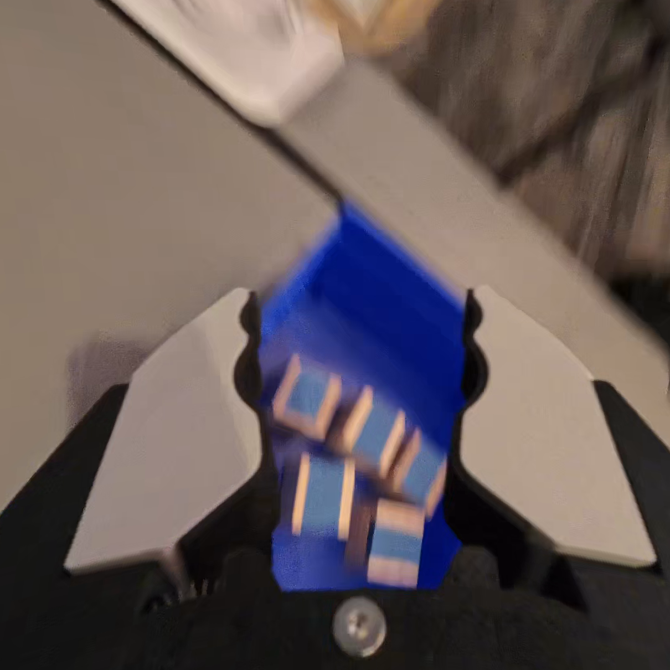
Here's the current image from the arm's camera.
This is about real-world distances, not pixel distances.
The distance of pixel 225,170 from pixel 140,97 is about 83 mm.
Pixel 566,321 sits 502 mm from the camera.
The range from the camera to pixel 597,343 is 513 mm.
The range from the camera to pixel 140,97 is 358 mm.
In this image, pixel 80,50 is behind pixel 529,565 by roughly 283 mm.
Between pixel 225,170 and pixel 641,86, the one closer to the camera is pixel 225,170.
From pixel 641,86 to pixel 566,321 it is 2759 mm.
